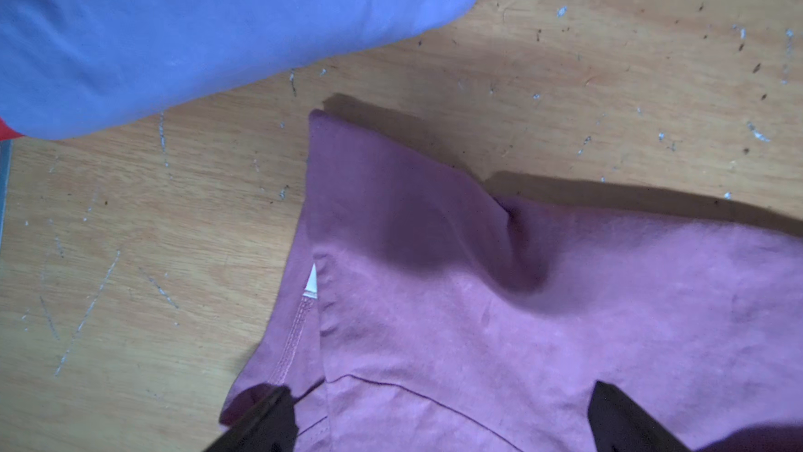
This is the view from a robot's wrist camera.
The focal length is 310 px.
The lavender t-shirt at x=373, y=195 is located 3.8 inches from the end effector's fingertips.
